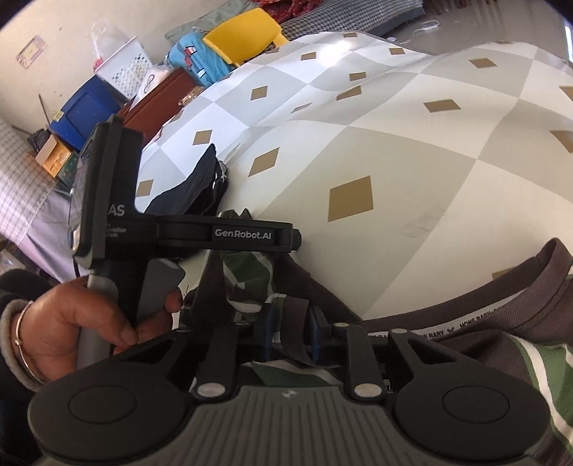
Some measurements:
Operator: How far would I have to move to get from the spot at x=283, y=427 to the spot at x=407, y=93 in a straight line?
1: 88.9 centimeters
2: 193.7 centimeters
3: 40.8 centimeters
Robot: 3: 40.8 centimeters
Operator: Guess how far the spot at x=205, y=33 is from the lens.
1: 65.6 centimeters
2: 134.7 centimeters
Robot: 1: 65.6 centimeters
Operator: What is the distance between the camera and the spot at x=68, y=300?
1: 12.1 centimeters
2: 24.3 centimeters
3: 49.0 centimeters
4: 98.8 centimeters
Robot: 1: 12.1 centimeters
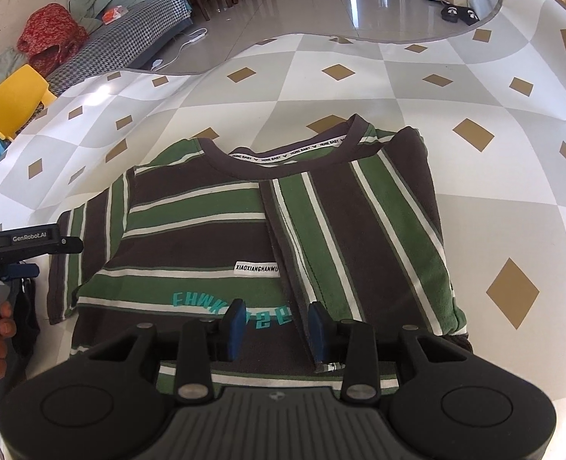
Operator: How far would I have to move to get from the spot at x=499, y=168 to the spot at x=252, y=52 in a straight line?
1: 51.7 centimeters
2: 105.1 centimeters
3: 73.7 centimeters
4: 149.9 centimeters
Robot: 1: 51.7 centimeters
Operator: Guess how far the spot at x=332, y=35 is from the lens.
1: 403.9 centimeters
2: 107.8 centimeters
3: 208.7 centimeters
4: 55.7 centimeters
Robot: 4: 55.7 centimeters
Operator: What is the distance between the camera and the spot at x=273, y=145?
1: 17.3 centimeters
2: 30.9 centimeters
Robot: 2: 30.9 centimeters
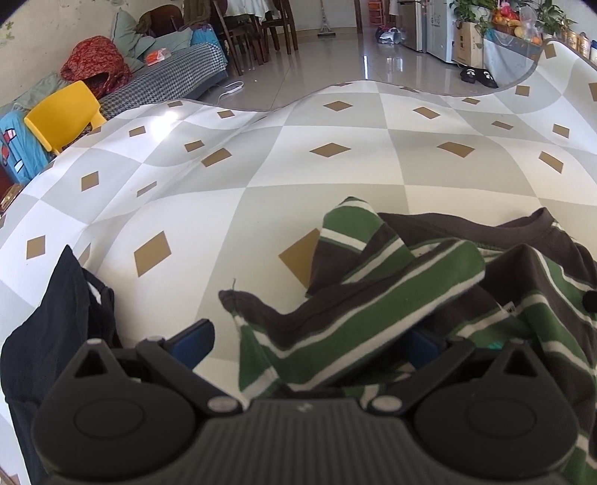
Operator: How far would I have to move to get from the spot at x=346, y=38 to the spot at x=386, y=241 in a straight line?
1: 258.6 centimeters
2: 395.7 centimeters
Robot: 2: 395.7 centimeters
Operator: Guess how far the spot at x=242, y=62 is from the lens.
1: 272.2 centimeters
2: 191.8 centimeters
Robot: 2: 191.8 centimeters
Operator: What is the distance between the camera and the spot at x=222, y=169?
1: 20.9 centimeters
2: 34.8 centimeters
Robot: 2: 34.8 centimeters
